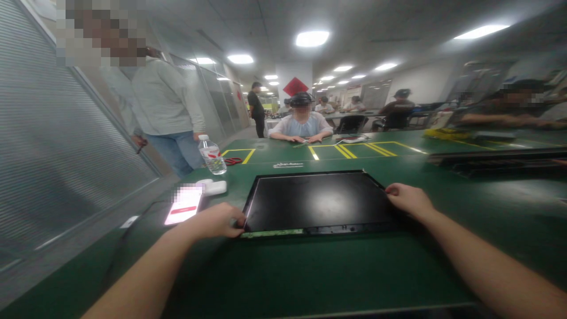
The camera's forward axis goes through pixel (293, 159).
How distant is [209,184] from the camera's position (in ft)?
1.589

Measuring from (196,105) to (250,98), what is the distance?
5.811 feet

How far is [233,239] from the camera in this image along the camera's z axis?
0.991 feet

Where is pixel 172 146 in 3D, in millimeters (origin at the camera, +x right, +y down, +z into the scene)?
(-960, -132, 1098)

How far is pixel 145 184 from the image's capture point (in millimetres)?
1714

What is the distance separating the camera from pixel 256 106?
269.5cm

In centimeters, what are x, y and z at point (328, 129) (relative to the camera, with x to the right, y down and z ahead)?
(30.1, -34.4, 118.8)

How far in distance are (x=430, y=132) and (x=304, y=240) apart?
136.5 cm

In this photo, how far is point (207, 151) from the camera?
541 millimetres

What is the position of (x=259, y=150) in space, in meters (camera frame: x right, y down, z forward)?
(-0.231, -0.081, 0.935)

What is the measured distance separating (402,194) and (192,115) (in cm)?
131.1

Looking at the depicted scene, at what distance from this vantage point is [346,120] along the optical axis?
2.302 m

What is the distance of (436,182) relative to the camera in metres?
0.610

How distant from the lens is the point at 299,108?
1.164 m

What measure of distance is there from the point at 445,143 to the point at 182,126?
5.904 ft

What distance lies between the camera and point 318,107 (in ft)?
12.541

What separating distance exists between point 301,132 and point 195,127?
830 mm
